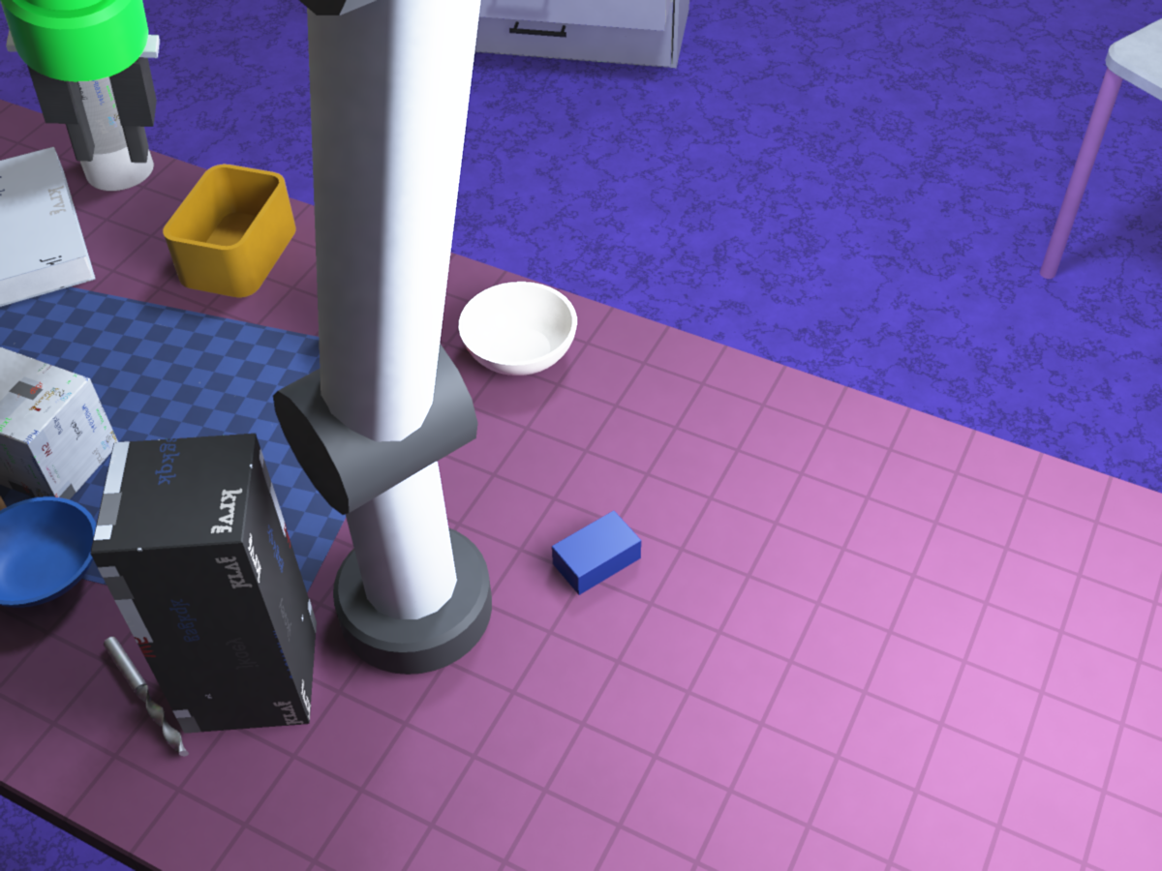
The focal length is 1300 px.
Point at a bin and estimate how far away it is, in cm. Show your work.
Pixel: (225, 224)
Endpoints: (192, 288), (267, 172)
Apparent size = √((267 - 192)² + (288 - 172)²) = 138 px
Real size ≈ 11.8 cm
Distance = focal length · real size / apparent size = 1300 · 11.8 / 138 = 111.2 cm
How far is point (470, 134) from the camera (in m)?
2.678
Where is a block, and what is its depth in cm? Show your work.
Pixel: (596, 552)
Endpoints: (560, 573), (631, 531)
Apparent size = √((631 - 560)² + (573 - 531)²) = 82 px
Real size ≈ 5.6 cm
Distance = focal length · real size / apparent size = 1300 · 5.6 / 82 = 88.8 cm
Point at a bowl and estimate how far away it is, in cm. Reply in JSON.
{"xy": [43, 550], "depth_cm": 90.4}
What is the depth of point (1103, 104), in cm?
207.9
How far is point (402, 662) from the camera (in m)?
0.823
